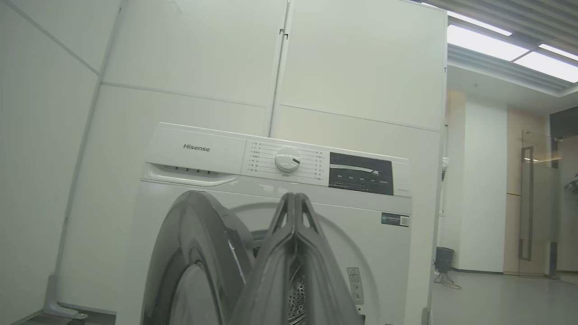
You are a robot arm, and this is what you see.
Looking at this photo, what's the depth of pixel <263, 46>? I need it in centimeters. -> 93.9
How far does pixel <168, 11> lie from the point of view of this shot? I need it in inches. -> 37.0
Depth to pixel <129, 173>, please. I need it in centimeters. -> 94.7
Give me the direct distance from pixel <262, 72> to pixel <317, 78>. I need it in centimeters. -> 23.4
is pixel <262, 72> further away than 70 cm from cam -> yes
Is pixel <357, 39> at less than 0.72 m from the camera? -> no
